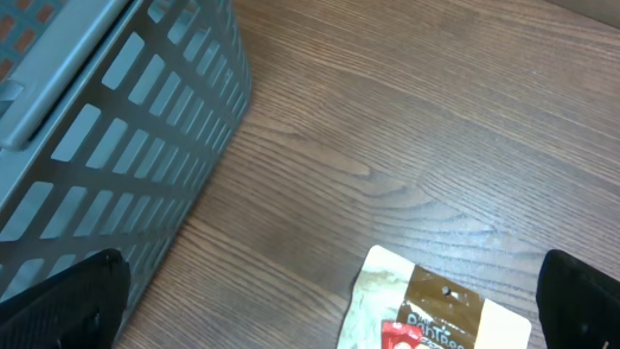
### As seen by the hand camera, should the hand move up or down to line up on the snack bag at pixel [404, 296]?
down

### Looking at the gripper, is the snack bag at pixel [404, 296] off to its left or its right?
right

### How far must the end effector move forward until its tips are level with the snack bag at pixel [404, 296] in cm? Just the number.
17.9

### How far left/right must the TCP travel to sit in line with the grey slatted basket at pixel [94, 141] in cm? Just the number. Count right as positive.
-10.6

### How far forward along the approach axis does the grey slatted basket sit relative to the gripper's fingertips in cm? Just the number.
8.5

